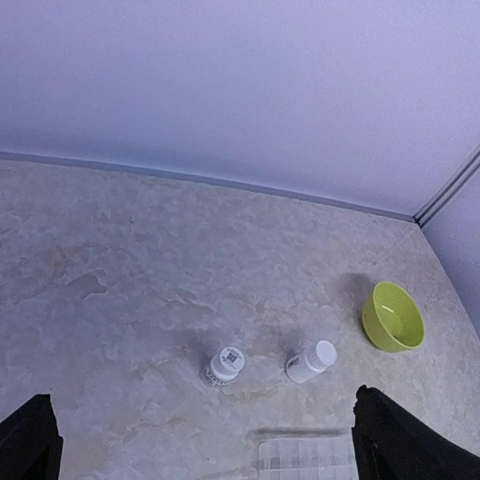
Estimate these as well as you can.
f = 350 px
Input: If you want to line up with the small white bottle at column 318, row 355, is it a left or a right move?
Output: right
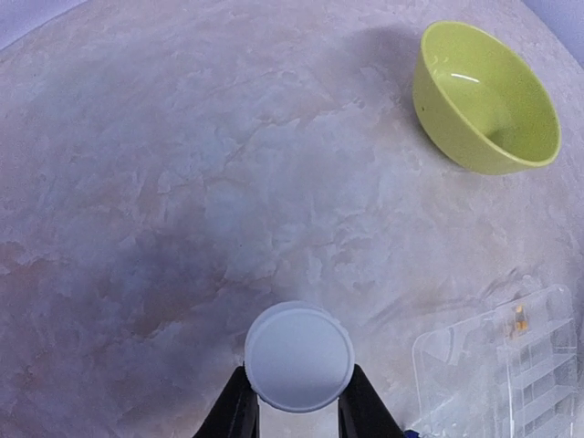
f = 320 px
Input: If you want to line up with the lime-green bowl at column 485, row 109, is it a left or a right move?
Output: right
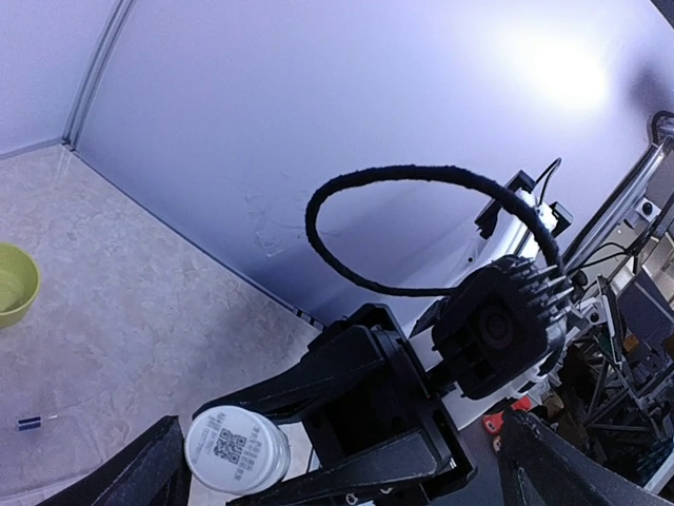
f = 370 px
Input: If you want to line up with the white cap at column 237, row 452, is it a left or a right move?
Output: left
